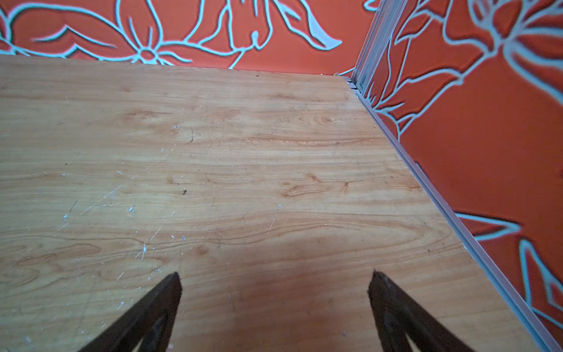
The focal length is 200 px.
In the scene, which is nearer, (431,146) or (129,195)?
(129,195)

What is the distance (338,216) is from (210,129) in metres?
0.194

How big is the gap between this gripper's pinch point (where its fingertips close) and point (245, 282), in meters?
0.075

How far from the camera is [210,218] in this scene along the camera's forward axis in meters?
0.189

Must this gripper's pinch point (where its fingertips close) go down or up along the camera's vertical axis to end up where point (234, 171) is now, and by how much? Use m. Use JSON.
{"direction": "up", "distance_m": 0.050}

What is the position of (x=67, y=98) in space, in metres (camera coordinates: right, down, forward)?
(-0.290, -0.094, 0.275)

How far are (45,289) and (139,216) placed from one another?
69mm

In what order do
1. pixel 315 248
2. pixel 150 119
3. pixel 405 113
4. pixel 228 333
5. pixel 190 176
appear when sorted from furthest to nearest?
pixel 405 113 > pixel 150 119 > pixel 190 176 > pixel 315 248 > pixel 228 333

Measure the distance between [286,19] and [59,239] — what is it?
1.440ft

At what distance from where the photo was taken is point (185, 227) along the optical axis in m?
0.180

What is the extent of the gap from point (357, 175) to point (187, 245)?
0.204 metres

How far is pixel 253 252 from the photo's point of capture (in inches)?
6.83

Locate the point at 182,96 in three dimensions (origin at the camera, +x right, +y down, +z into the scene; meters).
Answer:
(-0.146, -0.110, 0.311)

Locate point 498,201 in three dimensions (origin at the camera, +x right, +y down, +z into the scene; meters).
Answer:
(0.275, 0.035, 0.242)

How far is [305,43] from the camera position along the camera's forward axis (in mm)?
413

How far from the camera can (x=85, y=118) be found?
0.832 feet

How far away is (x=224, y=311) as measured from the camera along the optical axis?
144mm

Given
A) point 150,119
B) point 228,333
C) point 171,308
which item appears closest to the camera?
point 171,308

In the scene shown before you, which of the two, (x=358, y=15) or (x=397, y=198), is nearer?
(x=397, y=198)

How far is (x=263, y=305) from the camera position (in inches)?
5.90

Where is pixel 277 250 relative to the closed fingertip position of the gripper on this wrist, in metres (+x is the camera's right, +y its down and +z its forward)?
(0.003, 0.017, 0.083)

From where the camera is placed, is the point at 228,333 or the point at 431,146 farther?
the point at 431,146

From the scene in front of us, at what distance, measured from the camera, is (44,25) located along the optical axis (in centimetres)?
33.4

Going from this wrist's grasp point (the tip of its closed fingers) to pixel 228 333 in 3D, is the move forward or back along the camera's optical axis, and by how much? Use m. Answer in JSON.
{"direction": "forward", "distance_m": 0.043}

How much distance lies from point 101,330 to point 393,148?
0.357m

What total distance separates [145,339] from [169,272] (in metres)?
0.087

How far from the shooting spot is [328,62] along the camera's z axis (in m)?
0.446
